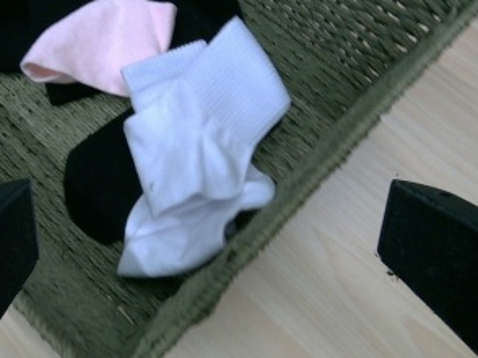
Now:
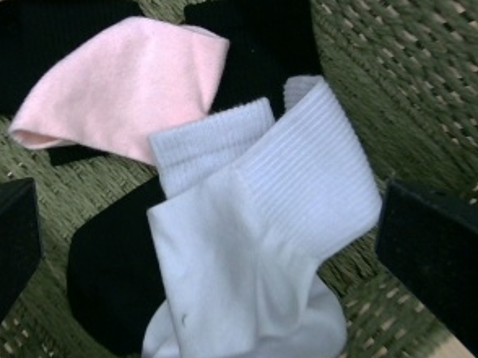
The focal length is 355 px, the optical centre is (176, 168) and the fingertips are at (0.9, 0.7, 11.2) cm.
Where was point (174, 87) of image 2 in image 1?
[139, 38]
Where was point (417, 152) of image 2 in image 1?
[322, 77]
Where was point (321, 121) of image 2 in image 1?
[238, 42]
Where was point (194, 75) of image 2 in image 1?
[152, 30]
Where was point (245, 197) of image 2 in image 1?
[190, 96]
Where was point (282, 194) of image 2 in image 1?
[216, 94]
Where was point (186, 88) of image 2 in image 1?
[147, 39]
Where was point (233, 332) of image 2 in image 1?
[186, 184]
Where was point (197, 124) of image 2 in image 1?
[156, 58]
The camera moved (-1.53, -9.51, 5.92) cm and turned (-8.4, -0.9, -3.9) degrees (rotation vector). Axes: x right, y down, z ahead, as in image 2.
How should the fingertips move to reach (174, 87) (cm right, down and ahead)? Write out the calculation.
Match in image 1: (139, 38)
Lens distortion: small
Corrected for the turn = (139, 38) rotated by (8.4, 0.9, 3.9) degrees = (154, -27)
Shift in y = -27 - 87 = -114 px
Pixels from centre = -27 - 168 = -195 px
Depth = (focal length * move down - pixels from centre * move ahead) / shift = (355 * (-9.51) - (-195) * 5.92) / (-114) = (-3376.05 - (-1154.4)) / (-114) = -2221.65 / (-114) = 19.5 cm
Right of the camera = (x - centre x) * depth / focal length = (174 - 176) * 19.5 / 355 = -0.1 cm
Down from the camera = (y - centre y) * depth / focal length = (87 - 168) * 19.5 / 355 = -4.4 cm
From the fingertips = (right, down, depth) - fingertips = (-0.1, -4.4, 19.5) - (0.9, 0.7, 11.2) = (-1.0, -5.1, 8.3) cm
Between the fingers? no
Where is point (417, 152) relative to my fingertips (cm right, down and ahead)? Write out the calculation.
Match in image 1: (322, 77)
Lens distortion: small
Corrected for the turn = (322, 77) rotated by (8.4, 0.9, 3.9) degrees = (344, 29)
Shift in y = 29 - 152 = -123 px
Pixels from centre = 29 - 168 = -139 px
Depth = (focal length * move down - pixels from centre * move ahead) / shift = (355 * (-9.51) - (-139) * 5.92) / (-123) = (-3376.05 - (-822.88)) / (-123) = -2553.17 / (-123) = 20.8 cm
Right of the camera = (x - centre x) * depth / focal length = (417 - 176) * 20.8 / 355 = 14.1 cm
Down from the camera = (y - centre y) * depth / focal length = (152 - 168) * 20.8 / 355 = -0.9 cm
From the fingertips = (right, down, depth) - fingertips = (14.1, -0.9, 20.8) - (0.9, 0.7, 11.2) = (13.2, -1.6, 9.6) cm
Between the fingers? no
